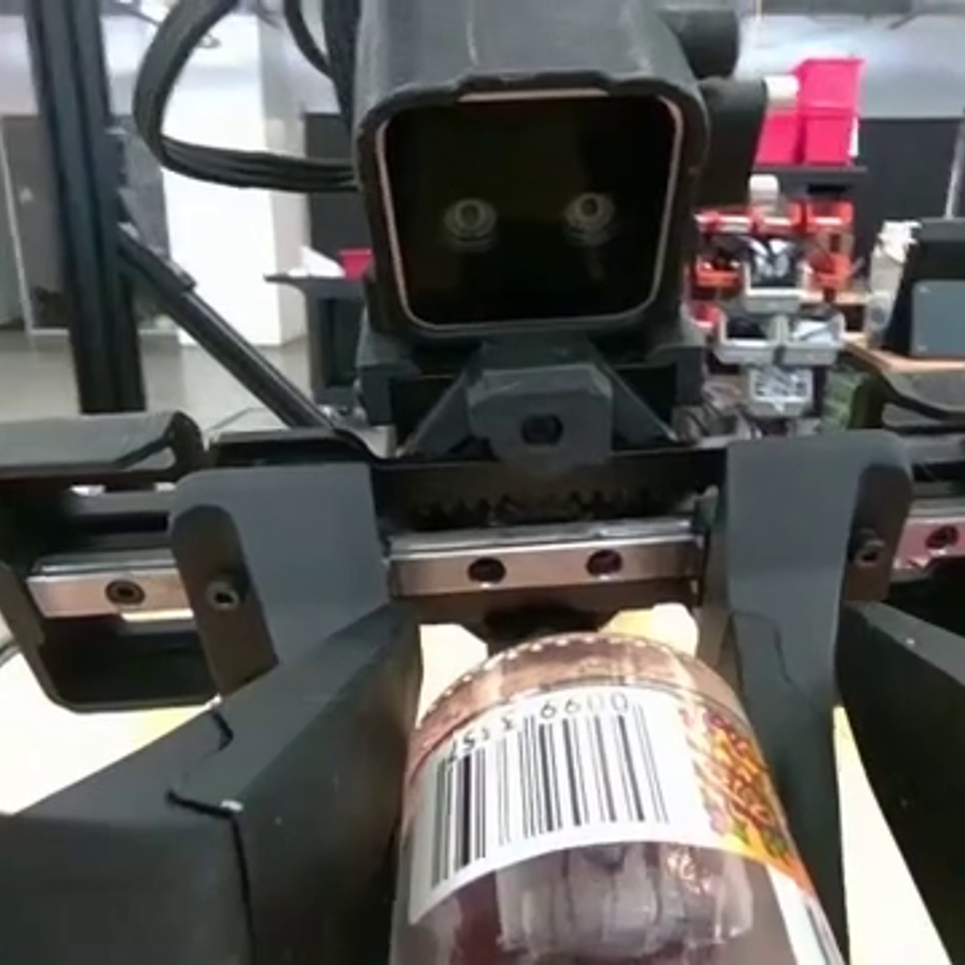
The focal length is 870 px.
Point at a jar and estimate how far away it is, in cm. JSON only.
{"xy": [596, 832], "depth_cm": 7.3}
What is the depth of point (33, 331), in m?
4.76
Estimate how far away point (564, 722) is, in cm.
8.4
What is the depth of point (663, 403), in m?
0.15
